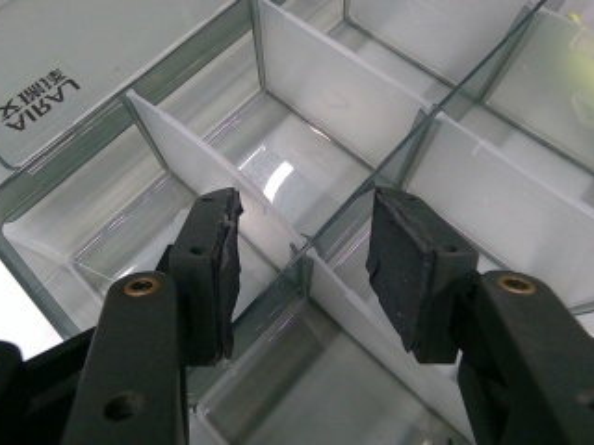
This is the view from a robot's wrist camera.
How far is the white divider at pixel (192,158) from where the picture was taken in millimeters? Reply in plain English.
Along the camera's viewing axis, the white divider at pixel (192,158) is 107 mm out.
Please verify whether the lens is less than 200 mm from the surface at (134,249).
Yes
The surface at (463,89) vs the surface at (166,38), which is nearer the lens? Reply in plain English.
Comparing the surface at (463,89) with the surface at (166,38), the nearer to the camera is the surface at (463,89).
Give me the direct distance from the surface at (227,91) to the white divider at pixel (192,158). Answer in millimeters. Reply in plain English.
Straight-line distance, the surface at (227,91) to the white divider at pixel (192,158): 59 mm.
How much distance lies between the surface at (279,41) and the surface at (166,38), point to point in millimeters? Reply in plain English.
The distance separating the surface at (279,41) and the surface at (166,38) is roughly 68 mm.
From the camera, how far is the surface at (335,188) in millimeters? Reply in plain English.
The camera depth at the surface at (335,188) is 140 mm.
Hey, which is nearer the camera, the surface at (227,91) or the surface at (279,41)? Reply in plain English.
Of the surface at (279,41) and the surface at (227,91), the one nearer the lens is the surface at (279,41).
